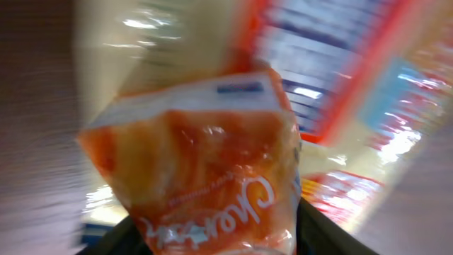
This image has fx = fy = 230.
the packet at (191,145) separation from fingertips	4.1 centimeters
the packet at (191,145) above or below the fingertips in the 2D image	above
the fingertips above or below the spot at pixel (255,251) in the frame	above
